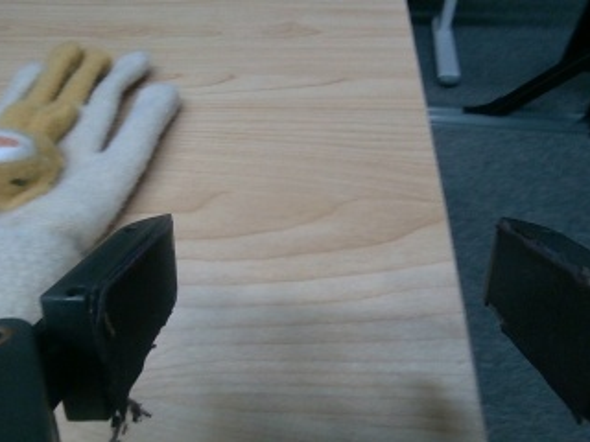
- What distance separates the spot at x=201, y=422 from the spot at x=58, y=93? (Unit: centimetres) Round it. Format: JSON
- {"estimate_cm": 18}
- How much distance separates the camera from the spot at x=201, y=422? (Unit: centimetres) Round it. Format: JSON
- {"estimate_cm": 11}
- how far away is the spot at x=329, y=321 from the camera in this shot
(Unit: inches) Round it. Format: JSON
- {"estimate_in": 5}
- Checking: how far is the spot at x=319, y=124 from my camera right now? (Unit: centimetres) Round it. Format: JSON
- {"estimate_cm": 20}
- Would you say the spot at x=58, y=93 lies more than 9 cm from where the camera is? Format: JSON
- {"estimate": true}
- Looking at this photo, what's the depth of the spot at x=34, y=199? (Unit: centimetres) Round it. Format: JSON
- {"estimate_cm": 15}
